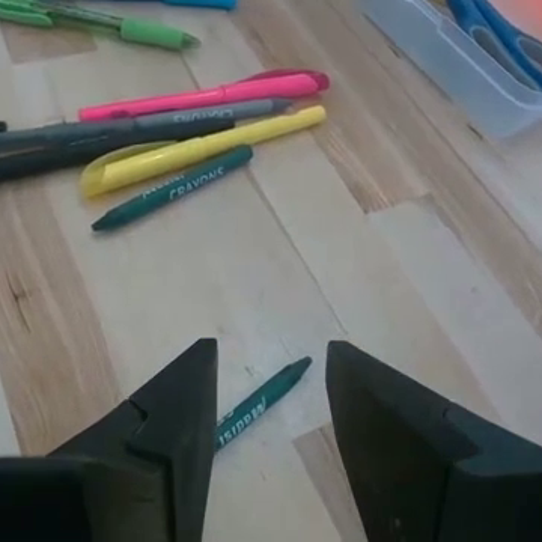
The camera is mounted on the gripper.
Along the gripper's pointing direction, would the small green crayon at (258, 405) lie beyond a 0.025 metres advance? yes
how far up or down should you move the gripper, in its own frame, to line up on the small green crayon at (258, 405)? 0.052 metres down
